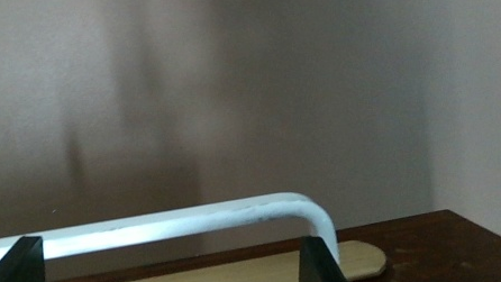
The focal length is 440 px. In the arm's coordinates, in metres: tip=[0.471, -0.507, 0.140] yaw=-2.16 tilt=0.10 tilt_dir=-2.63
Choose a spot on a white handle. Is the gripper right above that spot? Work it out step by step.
White handle: at (153, 227)
Spot straight below the gripper: (172, 233)
Offset right in the image ≈ -0.007 m
Offset up in the image ≈ 0.002 m
Image right, in the arm's axes = (cos(yaw), sin(yaw)) = (cos(-2.16), sin(-2.16)) = (-0.556, -0.831)
Image up, in the arm's axes = (-sin(yaw), cos(yaw)) = (0.831, -0.556)
Move = offset right * image right + offset up * image up = -0.007 * (-0.556, -0.831) + 0.002 * (0.831, -0.556) = (0.006, 0.005) m
Goal = tip + move = (0.471, -0.507) + (0.006, 0.005) = (0.477, -0.502) m
Distance to move = sqrt(0.006^2 + 0.005^2) = 0.008 m
Lined up (within 0.02 m)? 0.008 < 0.02, so yes
